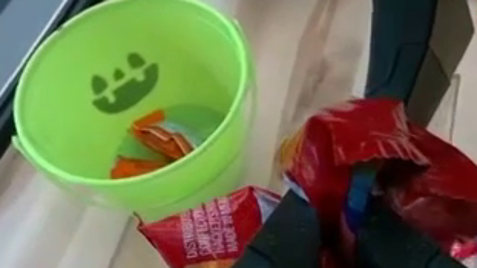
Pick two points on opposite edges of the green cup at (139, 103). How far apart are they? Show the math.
Physical span ≈ 15.0 cm
Edges: (20, 83), (251, 123)
Apparent span = √((251 − 20)² + (123 − 83)²) = 234 px
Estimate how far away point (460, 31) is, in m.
0.140
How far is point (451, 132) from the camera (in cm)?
40.4
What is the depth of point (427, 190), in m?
0.105
